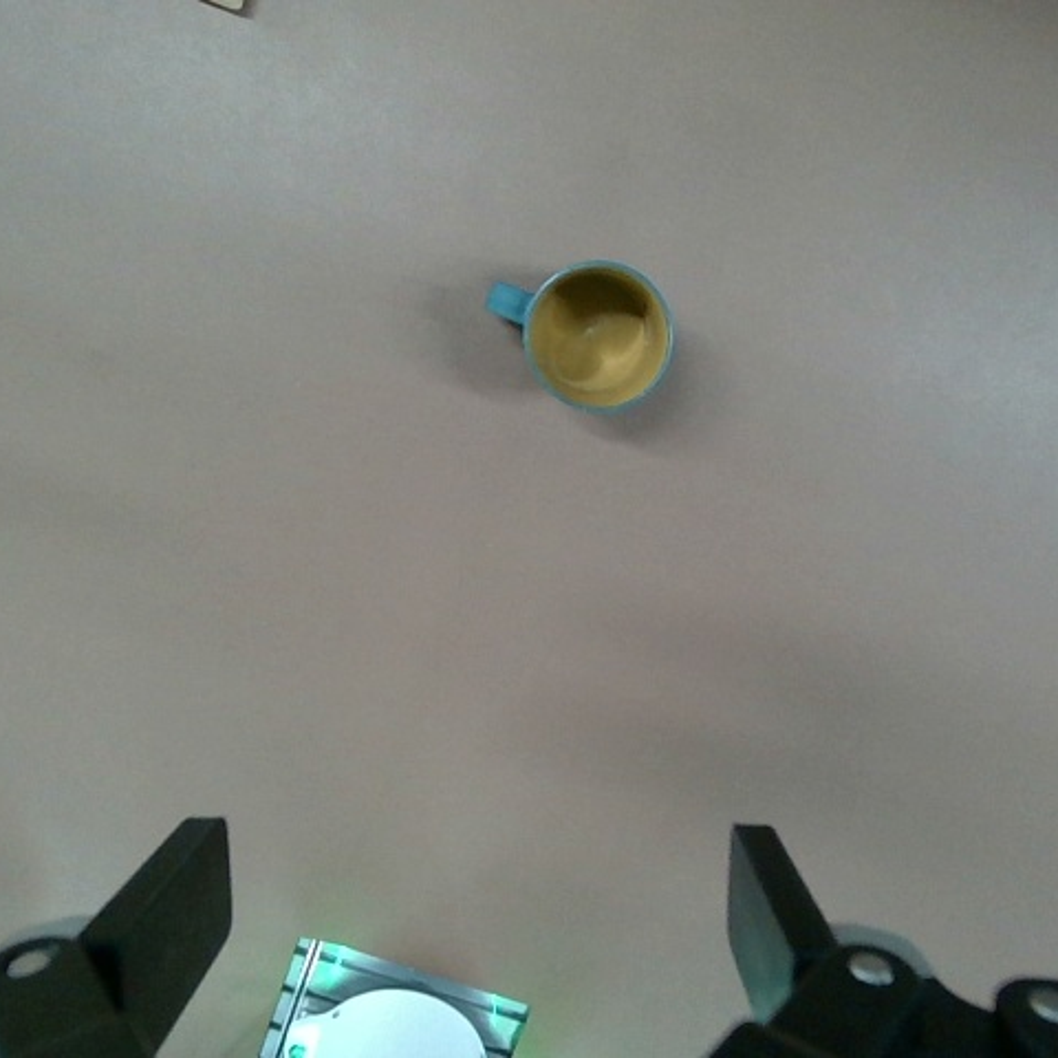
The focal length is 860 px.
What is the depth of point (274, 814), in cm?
65.0
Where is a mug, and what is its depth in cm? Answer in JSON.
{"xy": [596, 336], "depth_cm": 53.2}
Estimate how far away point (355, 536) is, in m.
0.596
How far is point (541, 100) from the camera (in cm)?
52.6
